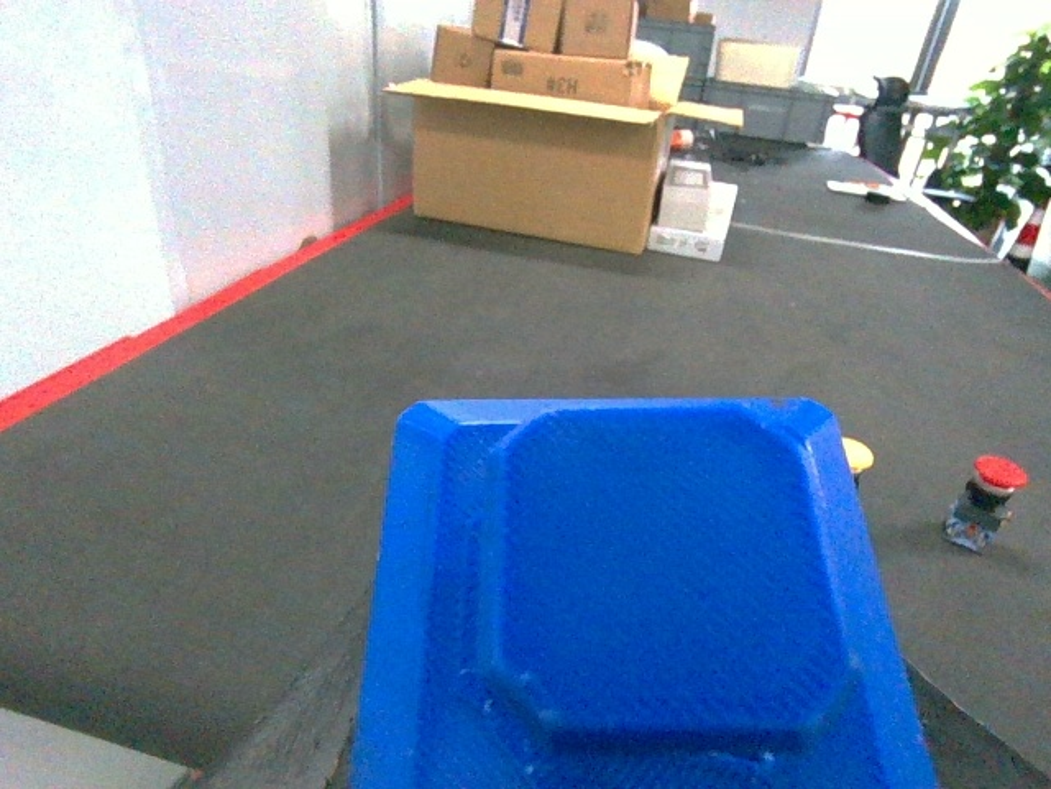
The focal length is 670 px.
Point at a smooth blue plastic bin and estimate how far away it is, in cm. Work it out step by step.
Position in the image: (629, 595)
Endpoints: (375, 595), (882, 595)
Size in the image = 882 − 375 = 507 px
Physical size ≈ 5.1 cm
Depth = focal length × physical size / size in the image = 670 × 5.1 / 507 = 6.7 cm
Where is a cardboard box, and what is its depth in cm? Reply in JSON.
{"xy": [462, 61], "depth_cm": 123.3}
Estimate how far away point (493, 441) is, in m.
0.067
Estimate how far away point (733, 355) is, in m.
0.907
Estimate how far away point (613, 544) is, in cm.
6.4
